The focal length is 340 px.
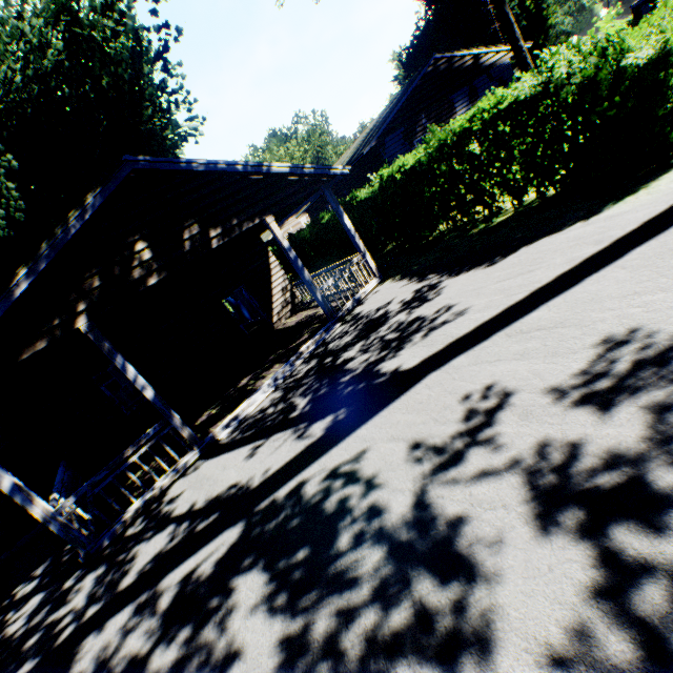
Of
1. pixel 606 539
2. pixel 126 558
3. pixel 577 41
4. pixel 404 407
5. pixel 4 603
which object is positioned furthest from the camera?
pixel 4 603

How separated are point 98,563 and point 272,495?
403 cm

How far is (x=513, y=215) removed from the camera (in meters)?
9.52

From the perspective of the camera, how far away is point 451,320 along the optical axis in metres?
6.30

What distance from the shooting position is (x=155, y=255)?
24.2 ft

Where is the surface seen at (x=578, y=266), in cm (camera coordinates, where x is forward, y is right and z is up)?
(539, 389, 112)

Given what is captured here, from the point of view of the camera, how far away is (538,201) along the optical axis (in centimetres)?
928

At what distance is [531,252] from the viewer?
6.80 metres

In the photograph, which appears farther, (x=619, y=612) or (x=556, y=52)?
(x=556, y=52)

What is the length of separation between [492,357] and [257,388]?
20.3ft

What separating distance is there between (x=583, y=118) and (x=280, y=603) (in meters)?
9.50

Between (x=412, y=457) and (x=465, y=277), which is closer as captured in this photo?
(x=412, y=457)

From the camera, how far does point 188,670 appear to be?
10.7 ft

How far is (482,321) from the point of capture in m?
5.65

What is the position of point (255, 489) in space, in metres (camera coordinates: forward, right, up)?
(5.25, -1.27, -2.39)

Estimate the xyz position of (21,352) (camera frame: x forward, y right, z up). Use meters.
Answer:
(5.94, -5.56, -0.29)

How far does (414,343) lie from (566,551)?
4.20 metres

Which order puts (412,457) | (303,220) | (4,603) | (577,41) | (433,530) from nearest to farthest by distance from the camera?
(433,530) → (412,457) → (577,41) → (4,603) → (303,220)

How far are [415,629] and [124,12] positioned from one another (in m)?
19.7

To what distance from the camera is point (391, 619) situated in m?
2.64

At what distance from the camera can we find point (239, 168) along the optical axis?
26.9ft

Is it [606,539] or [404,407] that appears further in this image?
[404,407]

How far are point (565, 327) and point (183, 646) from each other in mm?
5743
